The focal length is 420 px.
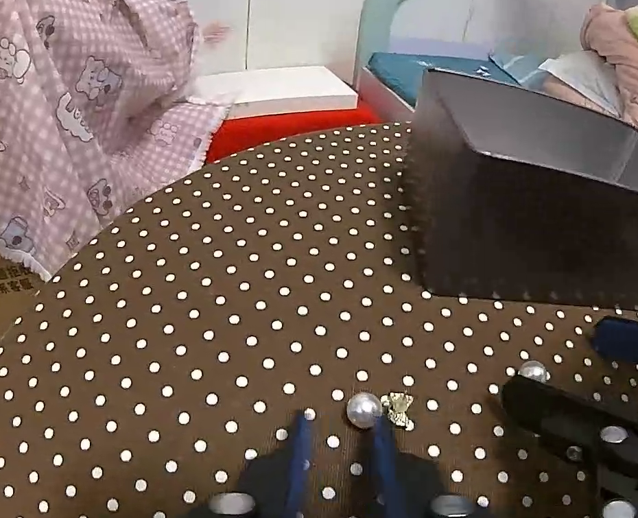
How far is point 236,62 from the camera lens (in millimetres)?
1281

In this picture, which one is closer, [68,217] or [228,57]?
[68,217]

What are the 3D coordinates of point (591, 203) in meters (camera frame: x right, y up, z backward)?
(0.102, 0.025, -0.135)

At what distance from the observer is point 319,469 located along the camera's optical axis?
11.7 centimetres

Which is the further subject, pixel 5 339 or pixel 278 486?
pixel 5 339

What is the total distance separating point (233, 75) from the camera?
1.259 meters

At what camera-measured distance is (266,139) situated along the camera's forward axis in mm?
1132

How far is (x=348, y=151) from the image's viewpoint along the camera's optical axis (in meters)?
0.258

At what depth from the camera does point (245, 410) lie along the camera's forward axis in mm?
130

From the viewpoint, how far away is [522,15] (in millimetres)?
1349

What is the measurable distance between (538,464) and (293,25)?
55.79 inches

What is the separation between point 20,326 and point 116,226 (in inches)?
2.77

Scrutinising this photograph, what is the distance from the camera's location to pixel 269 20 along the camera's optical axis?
121.0cm

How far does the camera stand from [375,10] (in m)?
1.243

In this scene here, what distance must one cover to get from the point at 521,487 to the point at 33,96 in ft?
2.219

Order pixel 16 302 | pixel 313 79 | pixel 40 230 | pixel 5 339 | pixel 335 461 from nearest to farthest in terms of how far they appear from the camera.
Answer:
1. pixel 335 461
2. pixel 5 339
3. pixel 40 230
4. pixel 16 302
5. pixel 313 79

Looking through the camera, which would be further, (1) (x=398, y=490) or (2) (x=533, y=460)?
(2) (x=533, y=460)

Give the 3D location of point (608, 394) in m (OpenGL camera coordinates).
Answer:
(0.121, -0.053, -0.139)

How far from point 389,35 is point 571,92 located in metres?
0.644

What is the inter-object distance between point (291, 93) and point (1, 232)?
0.840 meters

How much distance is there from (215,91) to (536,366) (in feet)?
3.946

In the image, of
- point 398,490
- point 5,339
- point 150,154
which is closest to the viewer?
point 398,490

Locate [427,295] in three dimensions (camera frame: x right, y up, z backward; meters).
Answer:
(0.046, -0.015, -0.174)
